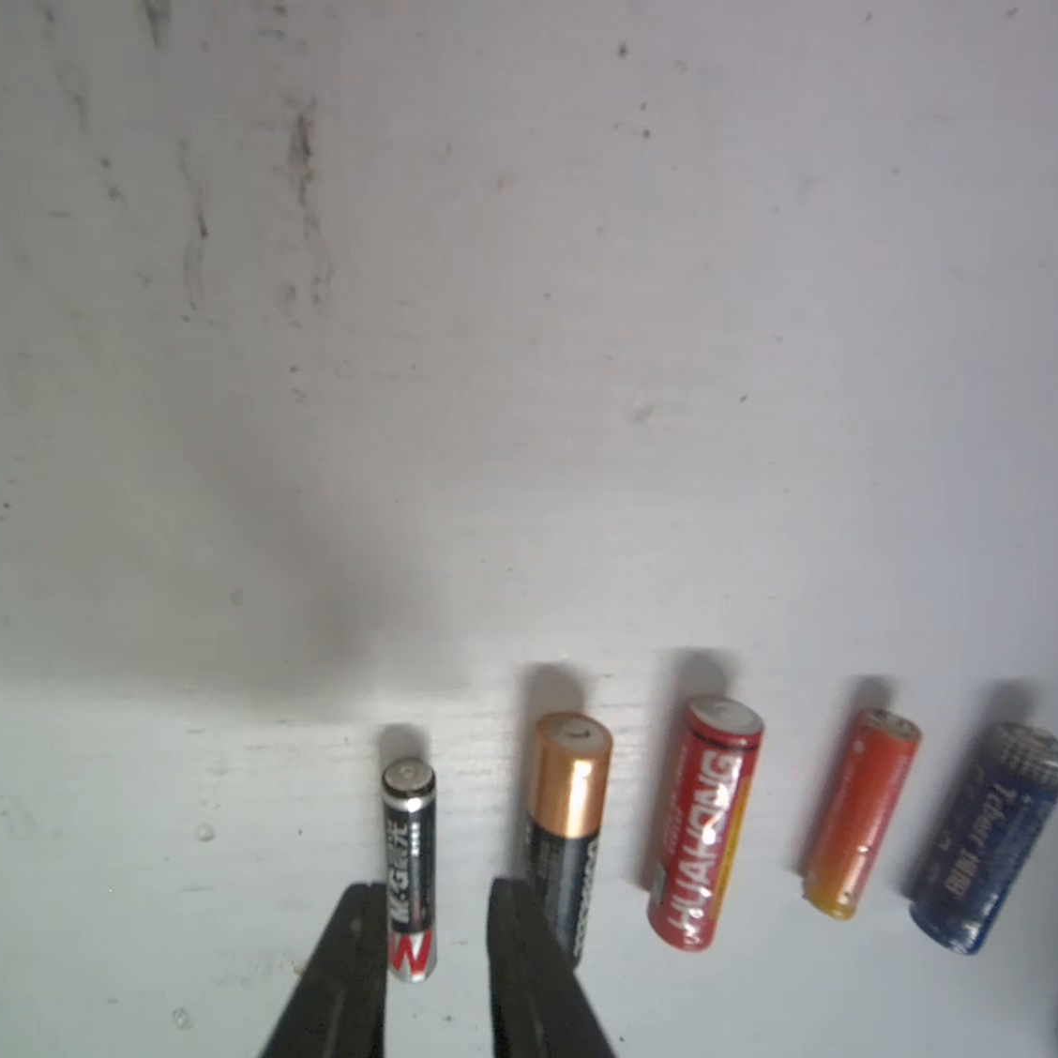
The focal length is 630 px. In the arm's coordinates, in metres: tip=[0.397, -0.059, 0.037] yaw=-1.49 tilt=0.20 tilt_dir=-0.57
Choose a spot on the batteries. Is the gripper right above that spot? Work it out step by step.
Batteries: pixel (709, 828)
Where the gripper would land: (433, 825)
Gap right in the picture ≈ 0.051 m
Gap up in the picture ≈ -0.004 m
Picture right, in the arm's axes = (cos(yaw), sin(yaw)) = (cos(-1.49), sin(-1.49)) = (0.081, -0.997)
Picture up, in the arm's axes = (-sin(yaw), cos(yaw)) = (0.997, 0.081)
Move = gap right * picture right + gap up * picture up = 0.051 * (0.081, -0.997) + (-0.004) * (0.997, 0.081) = (0.000, -0.051) m
Goal = tip + move = (0.397, -0.059) + (0.000, -0.051) = (0.397, -0.110) m
Length of the move = sqrt(0.000^2 + (-0.051)^2) = 0.051 m
Lined up (within 0.02 m)? 0.051 >= 0.02, so no
